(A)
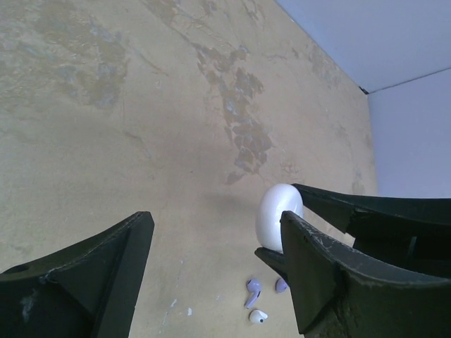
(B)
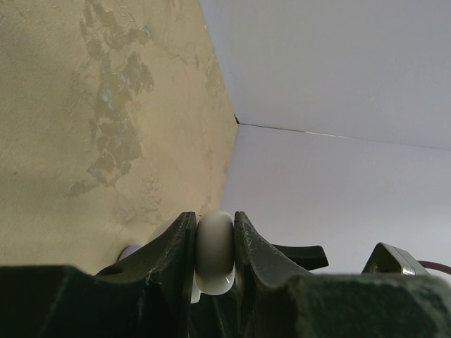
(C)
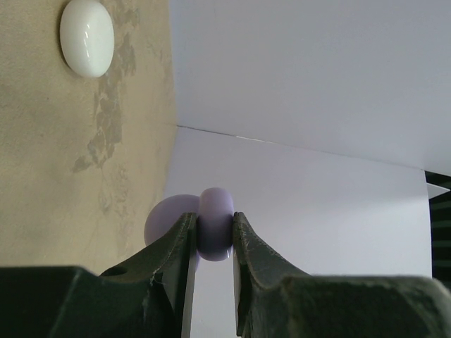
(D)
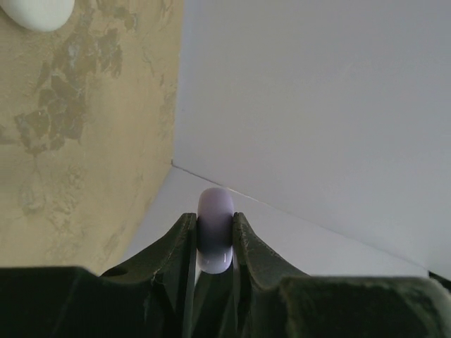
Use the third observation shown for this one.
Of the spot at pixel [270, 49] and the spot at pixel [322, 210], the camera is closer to the spot at pixel [270, 49].
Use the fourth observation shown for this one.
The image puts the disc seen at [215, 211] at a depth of 14.3cm.
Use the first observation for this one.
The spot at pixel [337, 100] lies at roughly 62.6cm from the camera.
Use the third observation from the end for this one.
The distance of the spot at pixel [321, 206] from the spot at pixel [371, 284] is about 80.0cm.
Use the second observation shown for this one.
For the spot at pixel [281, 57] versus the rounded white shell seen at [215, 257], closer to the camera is the rounded white shell seen at [215, 257].
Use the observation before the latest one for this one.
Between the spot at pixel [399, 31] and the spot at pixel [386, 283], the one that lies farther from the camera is the spot at pixel [399, 31].
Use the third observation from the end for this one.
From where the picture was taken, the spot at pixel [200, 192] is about 60.7cm away.
